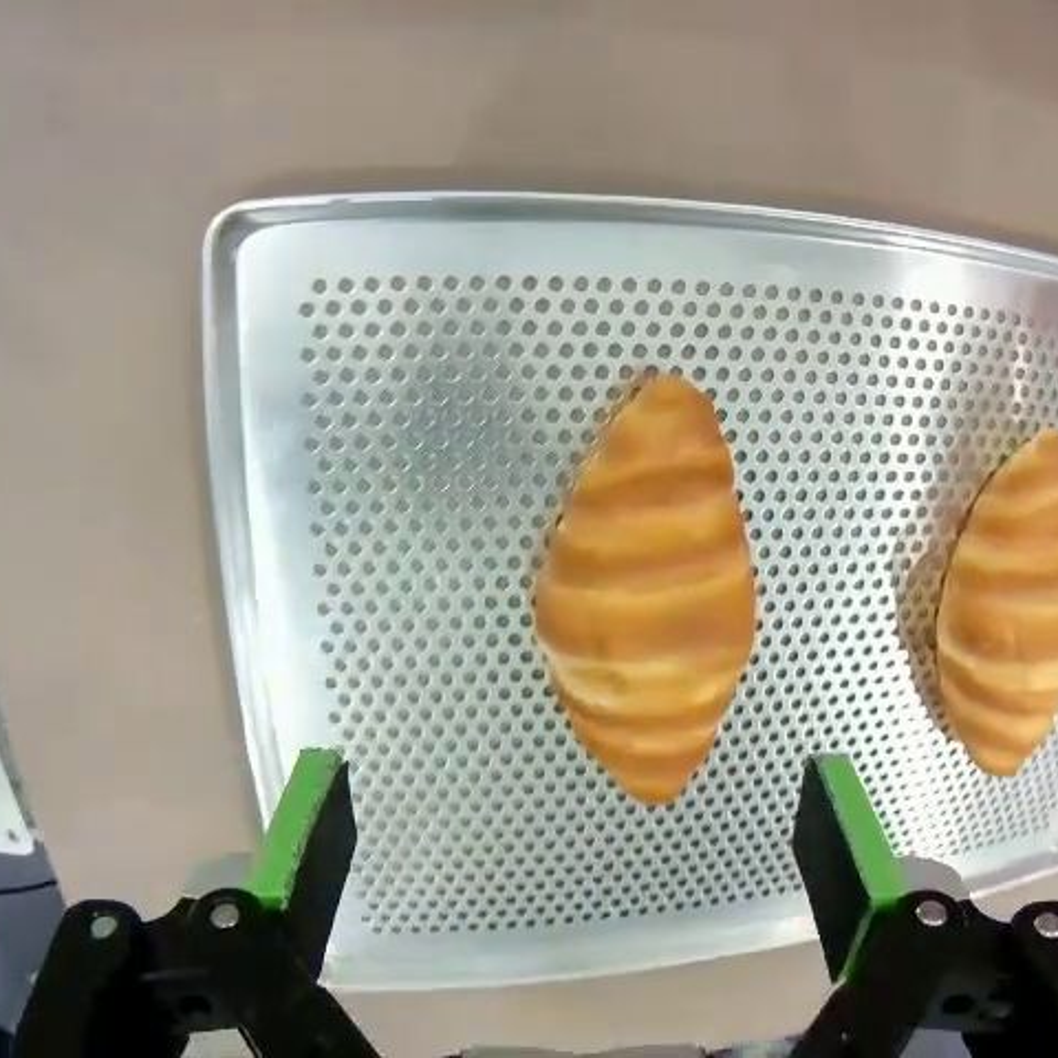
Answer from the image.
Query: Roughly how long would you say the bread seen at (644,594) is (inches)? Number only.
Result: 4.5
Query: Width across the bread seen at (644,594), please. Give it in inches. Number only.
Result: 2.7
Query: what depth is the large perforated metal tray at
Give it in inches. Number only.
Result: 9.5
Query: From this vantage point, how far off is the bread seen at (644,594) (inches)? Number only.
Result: 9.0
